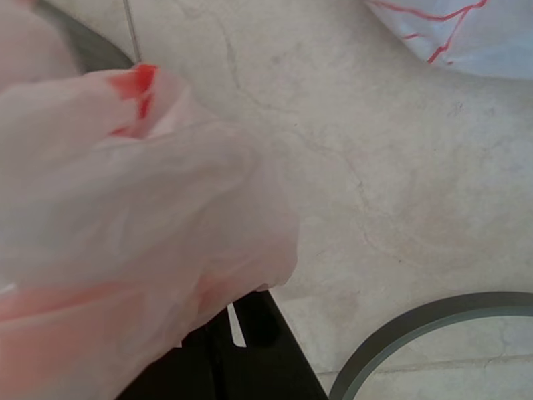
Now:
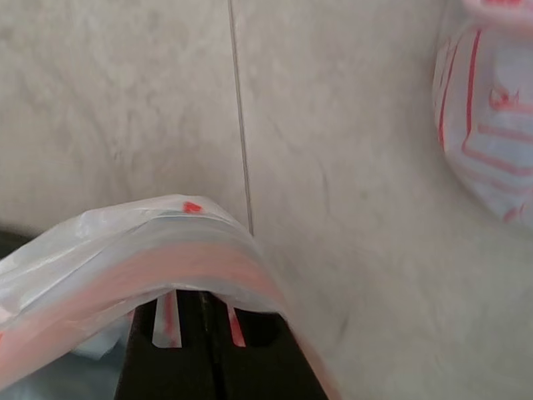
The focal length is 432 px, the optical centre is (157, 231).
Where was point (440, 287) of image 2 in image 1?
[366, 157]
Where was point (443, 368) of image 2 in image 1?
[373, 246]
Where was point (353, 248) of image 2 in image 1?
[269, 125]
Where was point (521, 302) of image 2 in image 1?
[450, 162]
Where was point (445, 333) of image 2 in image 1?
[374, 208]
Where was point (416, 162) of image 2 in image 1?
[331, 10]
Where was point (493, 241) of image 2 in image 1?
[420, 97]
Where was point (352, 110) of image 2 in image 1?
out of view
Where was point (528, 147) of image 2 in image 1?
out of view
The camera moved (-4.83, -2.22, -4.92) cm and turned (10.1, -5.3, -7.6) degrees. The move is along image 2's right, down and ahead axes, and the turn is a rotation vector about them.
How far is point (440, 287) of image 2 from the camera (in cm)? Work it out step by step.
In image 1: (366, 157)
Lens distortion: small
Without the rotation = (366, 157) rotated by (-10.1, 5.3, 7.6) degrees = (419, 264)
Disparity in y = 264 - 287 = -23 px
Pixels from centre = 264 - 231 = 33 px
Depth = (focal length · move down - pixels from centre · move ahead) / disparity = (432 · (-2.22) - 33 · (-4.92)) / (-23) = (-959.04 - (-162.36)) / (-23) = -796.68 / (-23) = 34.6 cm
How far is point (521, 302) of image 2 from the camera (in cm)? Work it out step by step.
In image 1: (450, 162)
Lens distortion: too large to triangulate
Depth ≈ 32.5 cm
